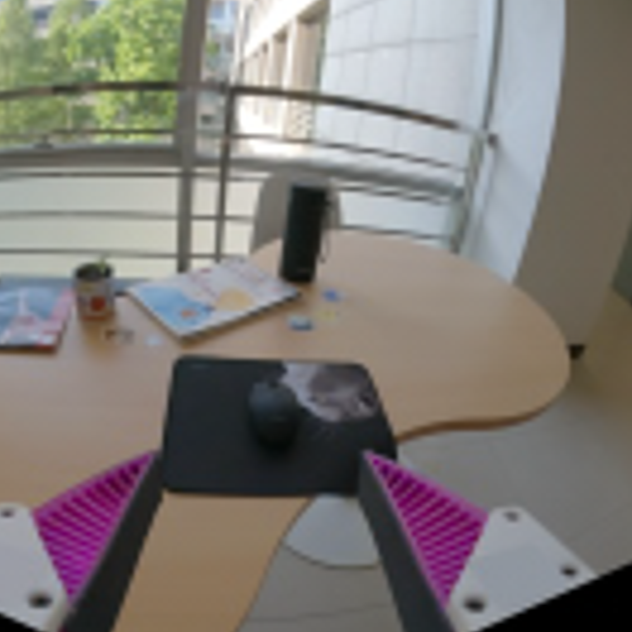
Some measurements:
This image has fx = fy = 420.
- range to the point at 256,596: 0.33 metres
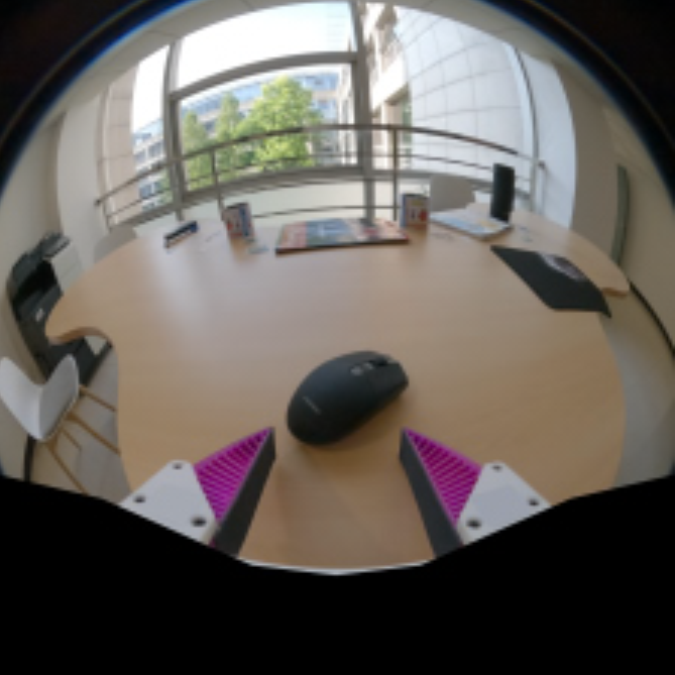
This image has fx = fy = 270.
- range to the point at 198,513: 0.07 metres
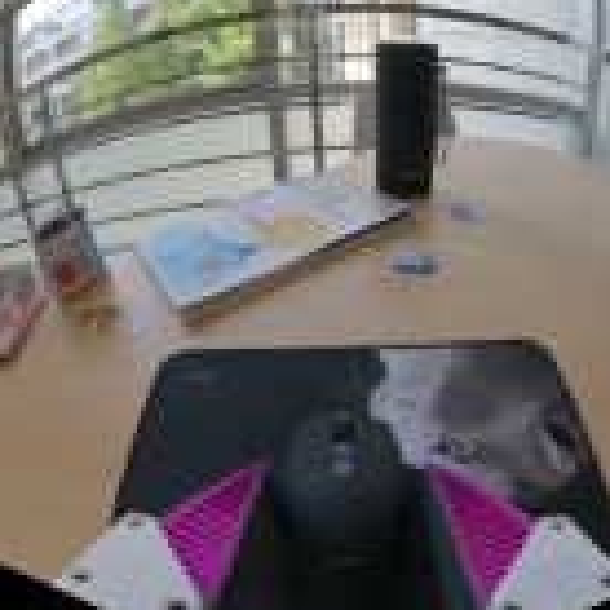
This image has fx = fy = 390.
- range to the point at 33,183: 1.68 metres
